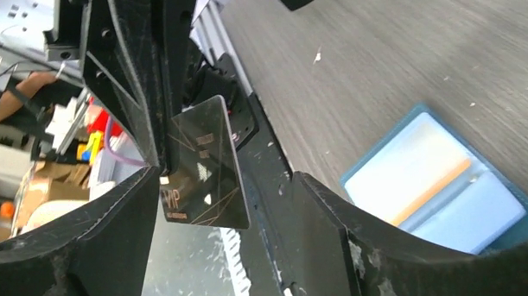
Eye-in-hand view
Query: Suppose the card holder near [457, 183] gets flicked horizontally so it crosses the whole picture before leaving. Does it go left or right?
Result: left
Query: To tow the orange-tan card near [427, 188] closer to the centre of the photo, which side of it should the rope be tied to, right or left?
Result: left
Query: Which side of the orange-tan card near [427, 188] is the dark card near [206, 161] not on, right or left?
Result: right
